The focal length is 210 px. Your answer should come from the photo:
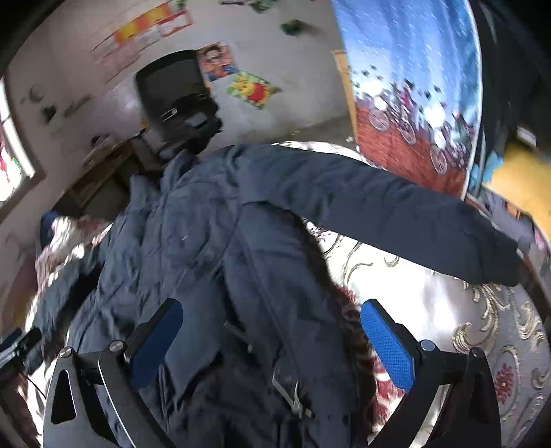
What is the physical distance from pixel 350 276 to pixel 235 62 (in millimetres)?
1992

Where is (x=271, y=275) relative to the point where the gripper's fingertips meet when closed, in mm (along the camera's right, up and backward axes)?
(-2, -6, -118)

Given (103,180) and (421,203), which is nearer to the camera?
(421,203)

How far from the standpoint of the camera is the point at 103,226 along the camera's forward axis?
0.685 meters

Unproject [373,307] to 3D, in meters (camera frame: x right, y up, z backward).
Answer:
(0.054, -0.036, -0.098)

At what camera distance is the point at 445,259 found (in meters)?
0.152

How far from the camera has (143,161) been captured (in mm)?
1675

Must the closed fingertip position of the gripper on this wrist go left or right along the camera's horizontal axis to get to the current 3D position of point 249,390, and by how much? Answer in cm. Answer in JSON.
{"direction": "left", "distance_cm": 2.3}

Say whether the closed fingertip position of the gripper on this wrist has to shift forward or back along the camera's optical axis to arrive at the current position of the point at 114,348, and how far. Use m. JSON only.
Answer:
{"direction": "back", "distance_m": 0.071}

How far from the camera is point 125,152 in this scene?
4.484 feet

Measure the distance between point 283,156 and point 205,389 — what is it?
1.129ft

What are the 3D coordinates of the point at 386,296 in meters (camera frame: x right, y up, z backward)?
(0.126, -0.063, -0.202)

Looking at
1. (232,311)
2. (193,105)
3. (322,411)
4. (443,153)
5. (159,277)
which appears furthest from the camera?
(193,105)

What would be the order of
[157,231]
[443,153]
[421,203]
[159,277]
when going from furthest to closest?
1. [443,153]
2. [157,231]
3. [159,277]
4. [421,203]

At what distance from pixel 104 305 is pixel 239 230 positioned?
11.94 inches

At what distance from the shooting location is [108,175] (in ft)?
3.598

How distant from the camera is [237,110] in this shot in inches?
65.52

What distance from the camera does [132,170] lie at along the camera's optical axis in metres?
1.681

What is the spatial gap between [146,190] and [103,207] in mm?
1396

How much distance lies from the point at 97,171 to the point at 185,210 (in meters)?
1.202

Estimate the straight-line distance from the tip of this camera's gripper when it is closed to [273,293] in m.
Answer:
0.104

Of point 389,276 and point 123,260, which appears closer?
point 389,276

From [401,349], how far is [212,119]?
1.316 meters

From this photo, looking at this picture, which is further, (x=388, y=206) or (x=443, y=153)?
(x=443, y=153)

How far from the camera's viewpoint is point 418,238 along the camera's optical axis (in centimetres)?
17.6

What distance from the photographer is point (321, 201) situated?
250 mm

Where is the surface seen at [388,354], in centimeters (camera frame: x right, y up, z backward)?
(5.3, -5.2, -7.4)
